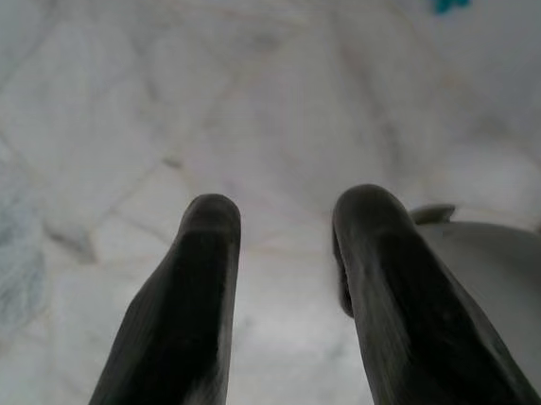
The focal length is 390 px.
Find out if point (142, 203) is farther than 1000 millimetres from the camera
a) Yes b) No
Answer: b)
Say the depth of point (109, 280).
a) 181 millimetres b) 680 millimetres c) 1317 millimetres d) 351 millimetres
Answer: b)
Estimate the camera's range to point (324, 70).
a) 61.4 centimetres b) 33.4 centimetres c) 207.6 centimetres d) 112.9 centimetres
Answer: a)
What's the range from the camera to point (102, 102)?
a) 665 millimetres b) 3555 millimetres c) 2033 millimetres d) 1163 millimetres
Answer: a)
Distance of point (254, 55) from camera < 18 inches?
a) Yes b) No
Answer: b)
